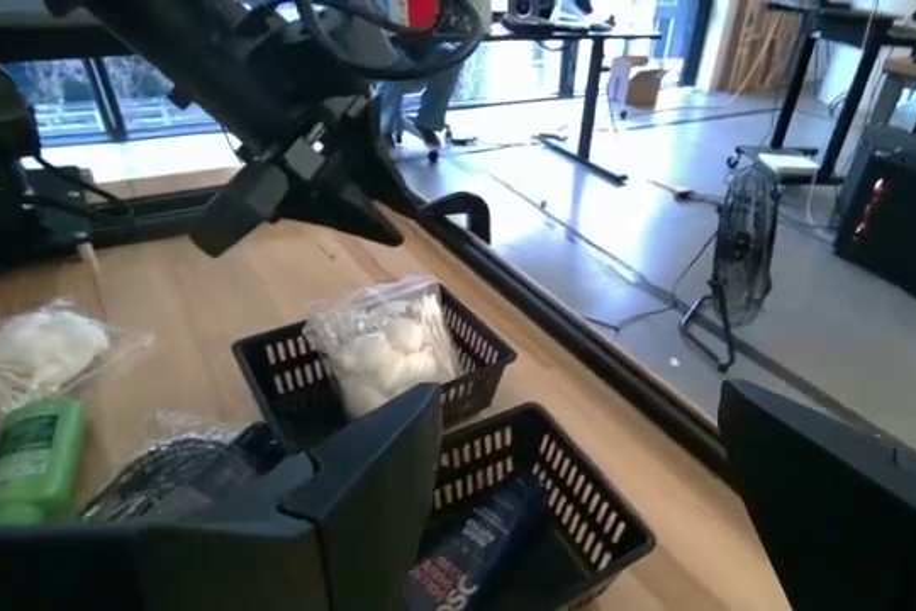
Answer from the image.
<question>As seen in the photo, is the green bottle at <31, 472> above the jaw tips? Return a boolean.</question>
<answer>False.</answer>
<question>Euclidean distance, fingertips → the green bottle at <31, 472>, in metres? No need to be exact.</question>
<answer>Roughly 0.35 m.</answer>
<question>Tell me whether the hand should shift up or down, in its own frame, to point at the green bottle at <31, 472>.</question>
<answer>You'd move down.</answer>
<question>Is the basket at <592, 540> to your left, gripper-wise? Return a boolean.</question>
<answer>false</answer>
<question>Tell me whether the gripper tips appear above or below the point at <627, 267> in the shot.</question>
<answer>In the shot, the gripper tips are below the point at <627, 267>.</answer>
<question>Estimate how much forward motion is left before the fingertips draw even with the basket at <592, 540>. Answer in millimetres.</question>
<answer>Close to 141 mm.</answer>
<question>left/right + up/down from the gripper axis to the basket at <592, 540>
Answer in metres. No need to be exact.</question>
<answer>It's 0.02 m right and 0.17 m down in the gripper's frame.</answer>
